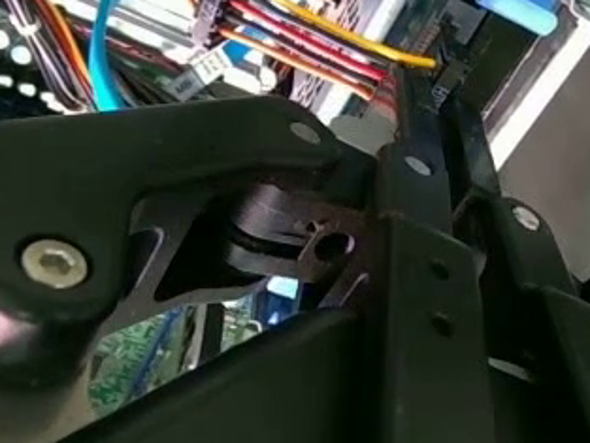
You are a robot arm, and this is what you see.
The surface at (245, 255) is how far from the surface at (270, 212)?
0.008m.

Which object has the greater depth, the surface at (210, 146) or the surface at (202, 12)?
The surface at (202, 12).

For this image, determine the depth of the surface at (270, 142).
0.108m.

